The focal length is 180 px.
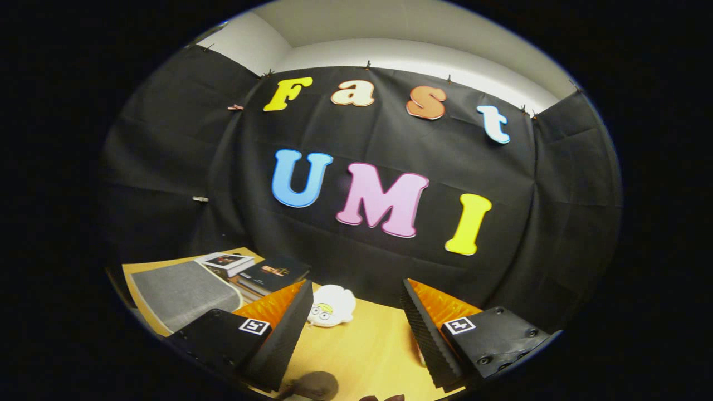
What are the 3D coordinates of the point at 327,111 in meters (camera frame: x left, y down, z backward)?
(0.179, -0.573, -0.817)

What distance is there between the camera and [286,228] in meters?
0.868

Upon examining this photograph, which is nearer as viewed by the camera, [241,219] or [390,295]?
[390,295]

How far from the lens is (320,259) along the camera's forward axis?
32.97 inches

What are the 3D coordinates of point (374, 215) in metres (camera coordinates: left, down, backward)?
(-0.056, 0.038, -0.796)

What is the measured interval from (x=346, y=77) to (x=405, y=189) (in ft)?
2.693

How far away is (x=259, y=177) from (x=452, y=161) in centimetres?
98.6

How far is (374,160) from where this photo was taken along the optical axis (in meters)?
0.787

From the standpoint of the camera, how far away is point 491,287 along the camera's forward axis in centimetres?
70.6

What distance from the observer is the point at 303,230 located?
2.796ft

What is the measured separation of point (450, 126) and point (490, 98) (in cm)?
41.1

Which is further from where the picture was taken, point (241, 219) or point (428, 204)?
point (241, 219)

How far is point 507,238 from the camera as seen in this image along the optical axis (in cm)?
69.2

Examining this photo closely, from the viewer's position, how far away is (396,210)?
780 mm

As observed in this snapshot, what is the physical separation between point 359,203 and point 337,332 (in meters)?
0.596

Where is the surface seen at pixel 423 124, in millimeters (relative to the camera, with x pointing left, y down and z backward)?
(-290, -447, -739)

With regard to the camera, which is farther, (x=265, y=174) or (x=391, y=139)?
(x=265, y=174)

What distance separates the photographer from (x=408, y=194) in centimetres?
76.8

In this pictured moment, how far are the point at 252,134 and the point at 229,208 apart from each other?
53.7 centimetres

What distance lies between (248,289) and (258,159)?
2.625 feet

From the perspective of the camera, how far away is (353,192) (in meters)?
0.807
